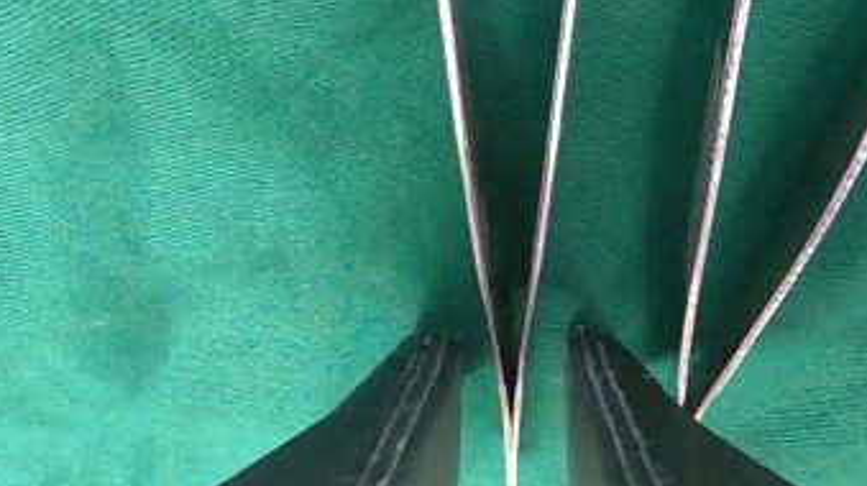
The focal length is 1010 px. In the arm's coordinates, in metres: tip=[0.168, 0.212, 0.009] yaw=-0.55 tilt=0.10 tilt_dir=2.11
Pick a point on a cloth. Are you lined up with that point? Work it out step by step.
Cloth: pixel (78, 157)
Going straight down, the gripper lands at: (494, 345)
Error right in the picture ≈ -0.052 m
Error up in the picture ≈ 0.036 m
Picture right, in the arm's axes = (cos(yaw), sin(yaw)) = (cos(-0.55), sin(-0.55)) = (0.853, -0.523)
Picture up, in the arm's axes = (-sin(yaw), cos(yaw)) = (0.523, 0.853)
Move = error right · picture right + error up · picture up = -0.052 · (0.853, -0.523) + 0.036 · (0.523, 0.853) = (-0.026, 0.058) m
Target = tip + move = (0.168, 0.212) + (-0.026, 0.058) = (0.142, 0.270) m
Distance to move = √((-0.026)² + 0.058²) = 0.064 m
Lined up (within 0.02 m)? 0.064 ≥ 0.02, so no
